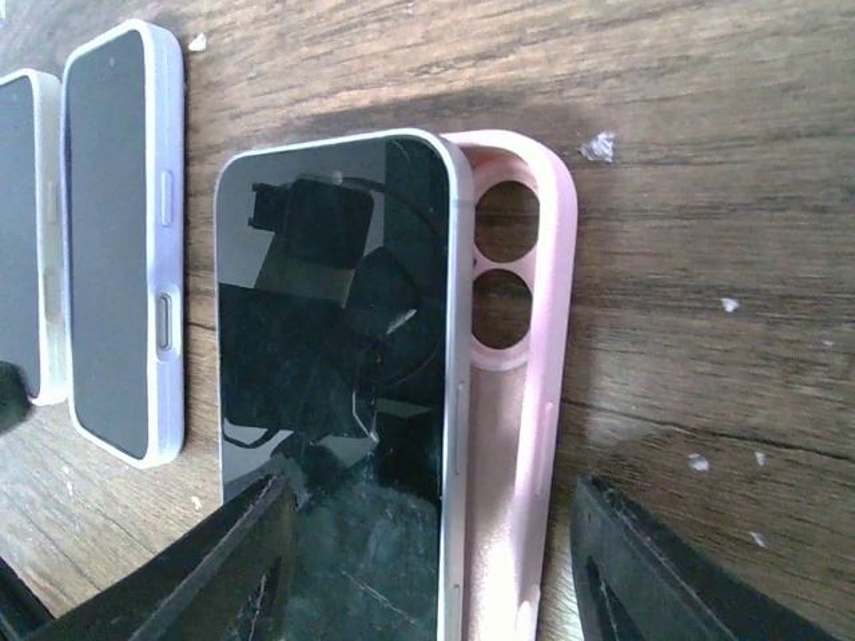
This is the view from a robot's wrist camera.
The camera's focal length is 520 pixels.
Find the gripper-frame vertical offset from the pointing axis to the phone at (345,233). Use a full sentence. The gripper's vertical error to the phone at (345,233), expressed in its own frame, is 4.3 cm up.
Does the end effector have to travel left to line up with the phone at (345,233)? Yes.
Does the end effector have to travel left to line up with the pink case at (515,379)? No.
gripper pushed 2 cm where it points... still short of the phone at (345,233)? Yes.
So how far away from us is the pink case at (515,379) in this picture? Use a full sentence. From the viewpoint of this photo, the pink case at (515,379) is 10.4 cm away.
